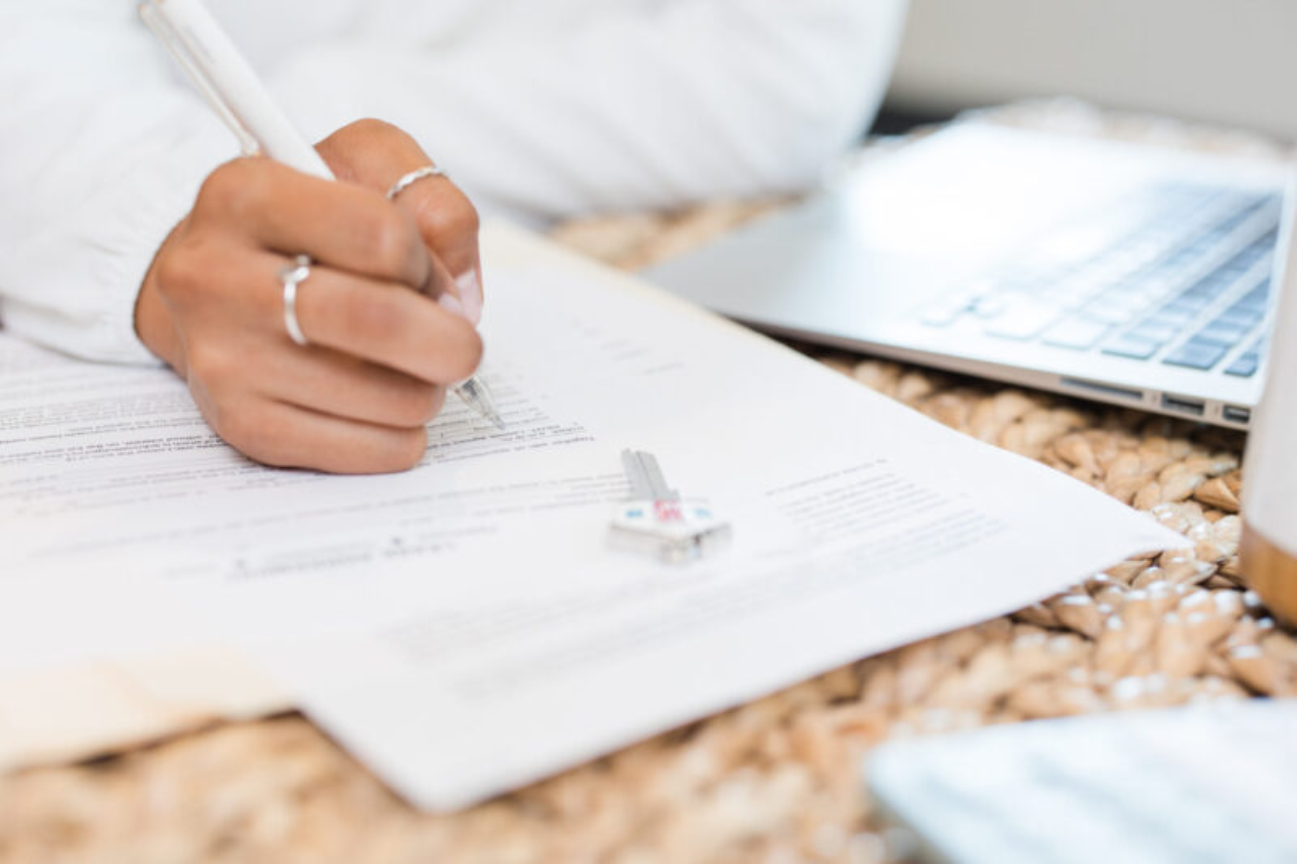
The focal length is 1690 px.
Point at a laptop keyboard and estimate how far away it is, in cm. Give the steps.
Pixel: (1140, 281)
Edge pixels: (923, 316), (1270, 261)
Size in pixels = √((1270 - 923)² + (316 - 261)²) = 351 px
Physical size ≈ 14.4 cm
Depth = focal length · physical size / size in pixels = 1690 · 14.4 / 351 = 69.3 cm
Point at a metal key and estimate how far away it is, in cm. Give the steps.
Pixel: (663, 516)
Edge pixels: (621, 462), (706, 553)
Size in pixels = √((706 - 621)² + (553 - 462)²) = 125 px
Physical size ≈ 3.6 cm
Depth = focal length · physical size / size in pixels = 1690 · 3.6 / 125 = 48.7 cm
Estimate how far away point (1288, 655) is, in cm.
47.1
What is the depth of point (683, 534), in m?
0.484
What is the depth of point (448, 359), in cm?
52.3
